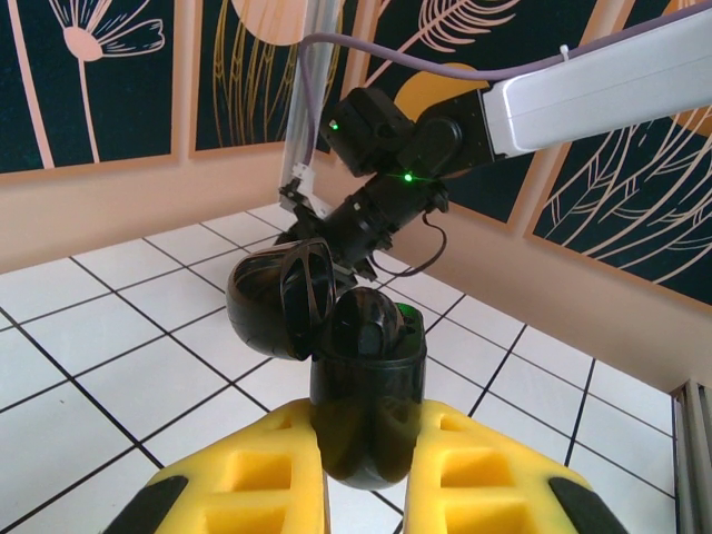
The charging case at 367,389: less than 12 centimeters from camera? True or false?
True
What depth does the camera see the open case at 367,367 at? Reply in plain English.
The range from the camera to the open case at 367,367 is 7 centimeters.
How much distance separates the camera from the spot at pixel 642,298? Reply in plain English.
Along the camera's viewing axis, the spot at pixel 642,298 is 62 centimeters out.
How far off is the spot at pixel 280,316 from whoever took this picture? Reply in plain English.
The distance between the lens and the spot at pixel 280,316 is 7 centimeters.
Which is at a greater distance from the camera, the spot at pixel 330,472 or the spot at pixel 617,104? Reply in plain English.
For the spot at pixel 330,472 versus the spot at pixel 617,104, the deeper object is the spot at pixel 617,104.
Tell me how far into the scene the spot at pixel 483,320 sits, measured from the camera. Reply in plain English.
The camera sees the spot at pixel 483,320 at a depth of 64 centimeters.
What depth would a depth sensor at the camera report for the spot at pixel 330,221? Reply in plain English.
The z-distance from the camera to the spot at pixel 330,221 is 42 centimeters.
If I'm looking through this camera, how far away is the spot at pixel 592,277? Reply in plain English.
The spot at pixel 592,277 is at a depth of 65 centimeters.
